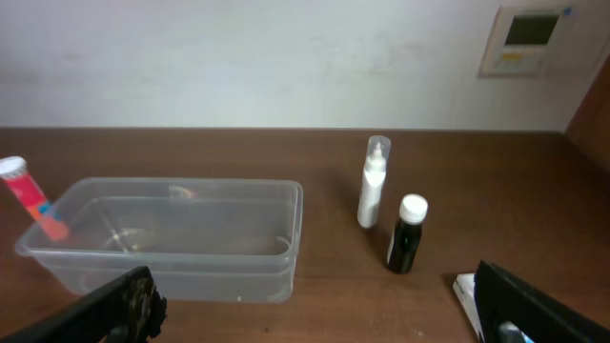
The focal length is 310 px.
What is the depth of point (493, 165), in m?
0.613
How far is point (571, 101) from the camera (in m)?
0.679
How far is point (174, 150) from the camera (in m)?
0.683
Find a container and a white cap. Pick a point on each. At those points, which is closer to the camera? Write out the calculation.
Container: at (206, 229), depth ≈ 48.3 cm
White cap: at (414, 204), depth ≈ 36.6 cm
Comparison: 36.6 < 48.3
Answer: white cap
